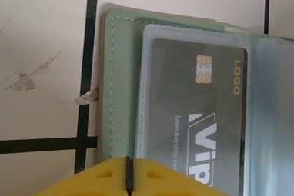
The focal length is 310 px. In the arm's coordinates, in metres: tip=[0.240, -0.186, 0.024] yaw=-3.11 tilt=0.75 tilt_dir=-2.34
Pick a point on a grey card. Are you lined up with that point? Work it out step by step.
Grey card: at (192, 101)
Where the gripper would land if lowered straight down: (108, 163)
Offset right in the image ≈ 0.034 m
Offset up in the image ≈ 0.020 m
Image right, in the arm's axes = (cos(yaw), sin(yaw)) = (cos(-3.11), sin(-3.11)) = (-1.000, -0.032)
Image up, in the arm's axes = (-sin(yaw), cos(yaw)) = (0.032, -1.000)
Move = offset right * image right + offset up * image up = 0.034 * (-1.000, -0.032) + 0.020 * (0.032, -1.000) = (-0.033, -0.021) m
New position = tip + move = (0.240, -0.186) + (-0.033, -0.021) = (0.207, -0.207) m
Length of the move = sqrt((-0.033)^2 + (-0.021)^2) = 0.039 m
Lined up (within 0.02 m)? 0.039 >= 0.02, so no
